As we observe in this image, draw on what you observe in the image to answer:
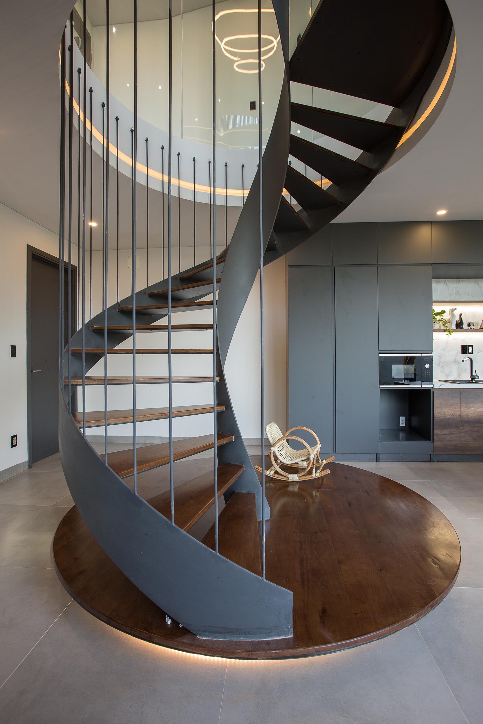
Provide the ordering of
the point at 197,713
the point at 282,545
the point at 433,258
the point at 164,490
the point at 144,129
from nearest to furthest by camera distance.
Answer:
the point at 197,713 < the point at 282,545 < the point at 164,490 < the point at 144,129 < the point at 433,258

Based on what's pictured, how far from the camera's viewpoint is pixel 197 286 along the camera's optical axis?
2.26m

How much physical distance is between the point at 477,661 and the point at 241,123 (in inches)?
176

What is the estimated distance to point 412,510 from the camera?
2328mm

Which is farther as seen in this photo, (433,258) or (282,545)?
(433,258)

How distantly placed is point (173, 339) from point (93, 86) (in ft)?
9.52

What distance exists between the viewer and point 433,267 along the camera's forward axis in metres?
4.15

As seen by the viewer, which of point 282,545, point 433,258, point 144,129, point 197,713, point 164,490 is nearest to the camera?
point 197,713

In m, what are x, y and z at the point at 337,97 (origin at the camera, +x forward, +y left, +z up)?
(3.21, -0.84, 2.30)

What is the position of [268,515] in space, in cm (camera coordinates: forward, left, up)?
(219, -16, -91)

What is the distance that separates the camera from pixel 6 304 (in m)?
3.67

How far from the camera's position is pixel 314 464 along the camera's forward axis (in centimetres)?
298

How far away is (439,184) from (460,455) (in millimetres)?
2838

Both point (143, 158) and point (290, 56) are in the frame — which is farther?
point (143, 158)

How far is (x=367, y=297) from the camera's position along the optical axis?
409cm

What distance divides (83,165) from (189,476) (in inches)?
81.2

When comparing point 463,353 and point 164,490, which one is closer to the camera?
point 164,490

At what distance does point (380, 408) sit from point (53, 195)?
14.0 feet

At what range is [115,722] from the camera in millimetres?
1106

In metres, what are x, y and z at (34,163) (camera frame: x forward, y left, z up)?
(2.80, 1.58, 1.51)

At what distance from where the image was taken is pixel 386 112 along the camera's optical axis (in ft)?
9.31

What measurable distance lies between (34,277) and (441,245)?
453 cm

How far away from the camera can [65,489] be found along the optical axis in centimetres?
331
